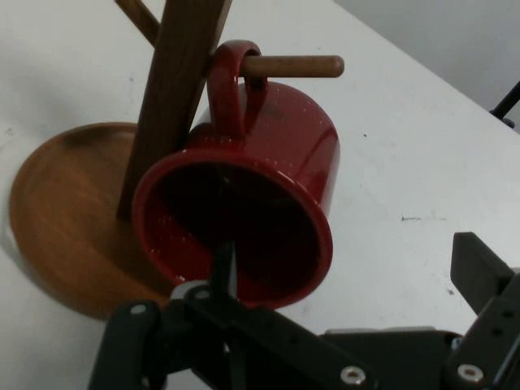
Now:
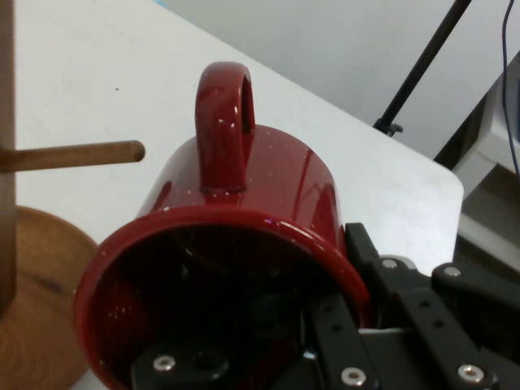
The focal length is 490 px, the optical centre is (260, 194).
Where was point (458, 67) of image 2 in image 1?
out of view
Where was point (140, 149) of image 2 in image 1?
[342, 64]
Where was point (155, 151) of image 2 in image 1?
hidden
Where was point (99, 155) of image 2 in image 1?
[301, 67]
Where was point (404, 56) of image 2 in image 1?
out of view
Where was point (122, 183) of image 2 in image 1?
hidden
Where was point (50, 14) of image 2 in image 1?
out of view
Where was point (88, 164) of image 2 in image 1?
[288, 75]
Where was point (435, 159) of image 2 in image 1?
out of view
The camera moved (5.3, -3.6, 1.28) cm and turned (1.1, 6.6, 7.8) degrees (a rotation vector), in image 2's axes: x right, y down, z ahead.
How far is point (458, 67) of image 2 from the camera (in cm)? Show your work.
In image 1: out of view, so can't triangulate
Depth ≈ 88.8 cm
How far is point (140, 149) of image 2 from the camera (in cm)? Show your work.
In image 1: (342, 64)
Lens distortion: small
With the camera's turn undone = (342, 64) rotated by (-1.1, -6.6, -7.8) degrees = (267, 69)
Parallax in x = 267 - 140 = 127 px
Pixels from centre = 267 - 260 = 7 px
Depth = (focal length × move right - pixels from centre × move ahead) / parallax = (490 × 5.3 - 7 × 1.28) / 127 = (2597 - 8.96) / 127 = 2588.04 / 127 = 20.4 cm
